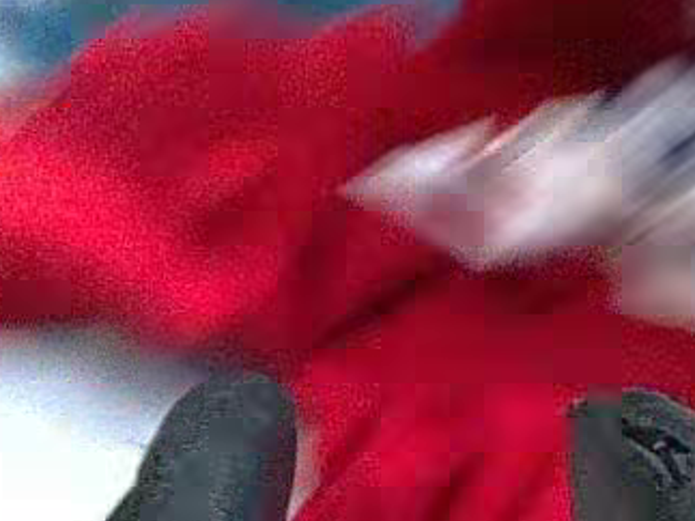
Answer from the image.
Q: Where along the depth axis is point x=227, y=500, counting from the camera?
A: 0.068 m
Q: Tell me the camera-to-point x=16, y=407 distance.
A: 0.261 m
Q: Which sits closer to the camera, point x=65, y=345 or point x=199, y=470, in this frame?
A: Point x=199, y=470
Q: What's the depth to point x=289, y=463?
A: 0.087 m
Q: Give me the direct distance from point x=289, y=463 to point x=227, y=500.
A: 0.019 m
